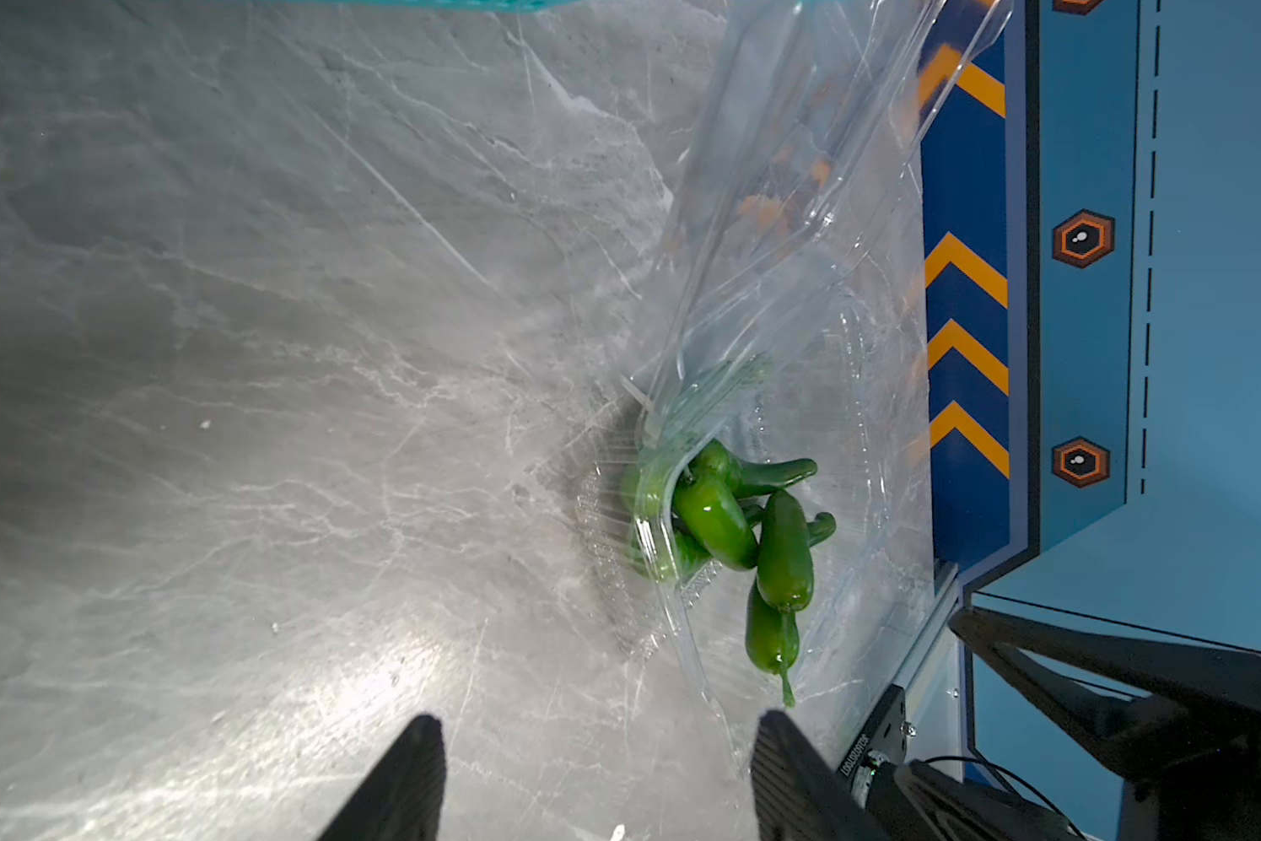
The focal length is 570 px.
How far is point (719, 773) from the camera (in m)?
0.30
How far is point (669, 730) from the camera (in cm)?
27.1
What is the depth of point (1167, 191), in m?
0.47
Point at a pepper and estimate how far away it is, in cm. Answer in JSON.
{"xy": [787, 559], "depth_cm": 24.7}
